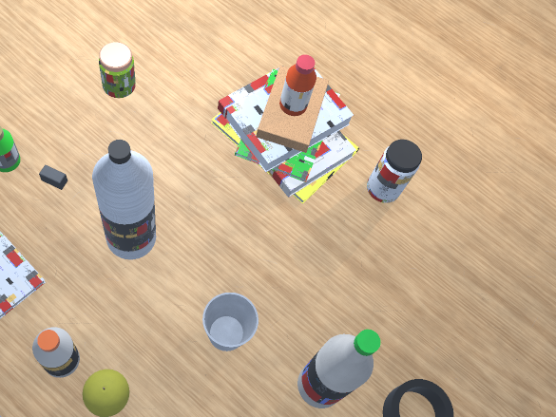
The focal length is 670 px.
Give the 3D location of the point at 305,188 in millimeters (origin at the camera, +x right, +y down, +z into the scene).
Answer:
(51, -37, 1254)

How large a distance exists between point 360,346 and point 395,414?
0.283 meters

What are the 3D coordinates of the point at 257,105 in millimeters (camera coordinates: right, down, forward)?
(-38, -188, 1229)

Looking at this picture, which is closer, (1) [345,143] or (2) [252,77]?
(1) [345,143]

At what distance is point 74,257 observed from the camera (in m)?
1.146

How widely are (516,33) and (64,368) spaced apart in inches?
45.87

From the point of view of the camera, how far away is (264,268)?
119.0 centimetres

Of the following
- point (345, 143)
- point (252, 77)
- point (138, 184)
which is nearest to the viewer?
point (138, 184)

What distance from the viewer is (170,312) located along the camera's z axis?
44.52 inches

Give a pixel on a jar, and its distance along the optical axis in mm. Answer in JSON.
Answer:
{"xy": [394, 171], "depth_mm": 1174}

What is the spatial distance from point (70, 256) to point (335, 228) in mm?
475

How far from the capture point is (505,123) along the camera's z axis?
1.399m

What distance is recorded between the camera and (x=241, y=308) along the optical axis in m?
1.099

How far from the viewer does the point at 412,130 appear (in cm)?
135.9

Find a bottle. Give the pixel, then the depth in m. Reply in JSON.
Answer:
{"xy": [56, 352], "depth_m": 0.968}

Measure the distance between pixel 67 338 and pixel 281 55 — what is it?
727 millimetres

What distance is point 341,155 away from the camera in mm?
1262

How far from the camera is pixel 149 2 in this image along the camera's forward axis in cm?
140.2
